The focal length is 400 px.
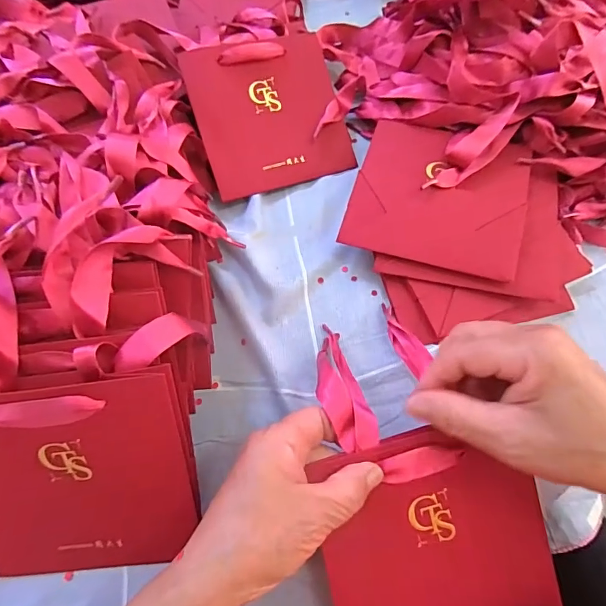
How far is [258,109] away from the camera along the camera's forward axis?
0.388m

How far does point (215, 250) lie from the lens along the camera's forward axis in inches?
14.39

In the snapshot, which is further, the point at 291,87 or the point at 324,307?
the point at 291,87

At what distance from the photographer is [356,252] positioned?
13.99 inches

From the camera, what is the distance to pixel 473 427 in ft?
0.684

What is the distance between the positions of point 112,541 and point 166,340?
0.462ft

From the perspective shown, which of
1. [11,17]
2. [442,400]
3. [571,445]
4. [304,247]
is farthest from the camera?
[11,17]

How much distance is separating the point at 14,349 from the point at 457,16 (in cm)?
46.3

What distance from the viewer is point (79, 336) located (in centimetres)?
23.6

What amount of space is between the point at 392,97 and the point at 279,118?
0.380 feet

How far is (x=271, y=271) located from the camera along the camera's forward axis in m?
0.345

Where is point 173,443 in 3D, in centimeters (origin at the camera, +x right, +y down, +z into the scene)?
(-7.5, 8.2, 23.4)

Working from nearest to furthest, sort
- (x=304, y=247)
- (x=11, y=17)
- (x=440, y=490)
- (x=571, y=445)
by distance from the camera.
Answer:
(x=571, y=445) < (x=440, y=490) < (x=304, y=247) < (x=11, y=17)

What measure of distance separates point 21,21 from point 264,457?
0.497 metres

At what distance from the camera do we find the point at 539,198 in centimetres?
33.7

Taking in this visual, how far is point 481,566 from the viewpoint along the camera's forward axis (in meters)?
0.246

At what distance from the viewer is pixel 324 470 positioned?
0.237 meters

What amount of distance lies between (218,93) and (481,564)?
1.392 feet

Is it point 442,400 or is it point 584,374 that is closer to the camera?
point 584,374

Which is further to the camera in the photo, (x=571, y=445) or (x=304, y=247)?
(x=304, y=247)

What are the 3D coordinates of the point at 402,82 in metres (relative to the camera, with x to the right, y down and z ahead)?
(0.099, -0.219, 0.398)

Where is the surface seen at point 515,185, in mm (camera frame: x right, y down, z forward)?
(177, -97, 335)

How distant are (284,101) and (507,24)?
207mm
